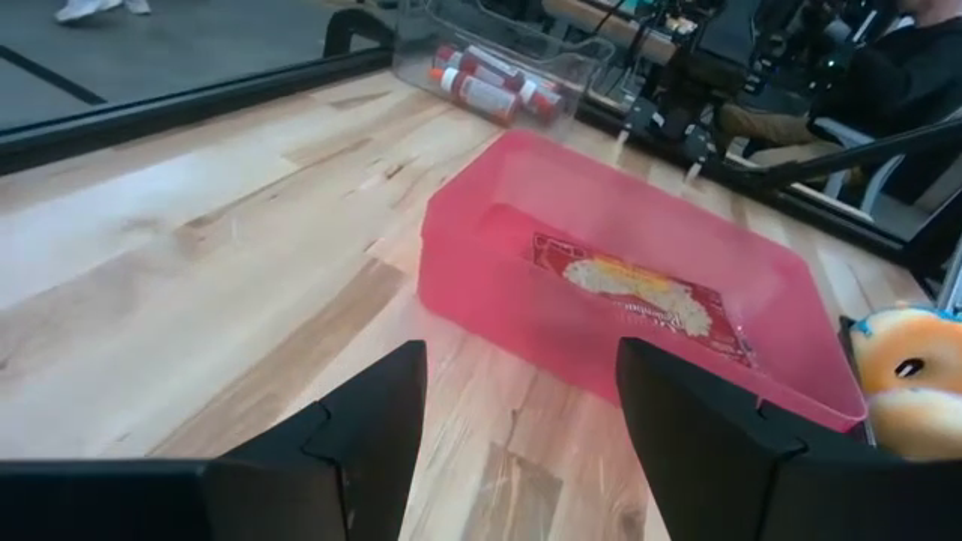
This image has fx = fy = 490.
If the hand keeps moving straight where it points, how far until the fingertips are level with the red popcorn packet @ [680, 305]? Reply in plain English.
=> The approach-axis offset between the TCP and the red popcorn packet @ [680, 305] is 239 mm.
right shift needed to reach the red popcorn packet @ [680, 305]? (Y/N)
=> Y
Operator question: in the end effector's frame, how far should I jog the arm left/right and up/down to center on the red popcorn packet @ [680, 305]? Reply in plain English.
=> The sideways and vertical offset from the gripper's axis to the red popcorn packet @ [680, 305] is 136 mm right and 91 mm down.
